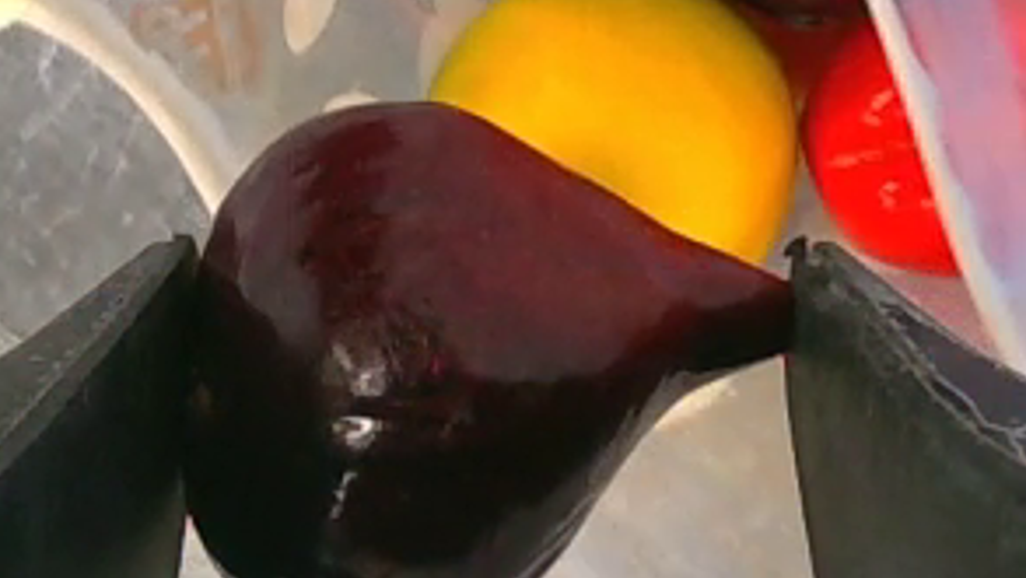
**After rotating the image 360 degrees, does the dark maroon fruit near (449, 331) appear to the left of the yellow fruit near (621, 68)?**
yes

**To swap the dark maroon fruit near (449, 331) and the yellow fruit near (621, 68), which way should someone at the camera slide the dark maroon fruit near (449, 331), right or left?**
right

**If a point cloud filter discards everything beyond a cutoff distance, which of the dark maroon fruit near (449, 331) or the yellow fruit near (621, 68) could survive while the other is cut?**
the dark maroon fruit

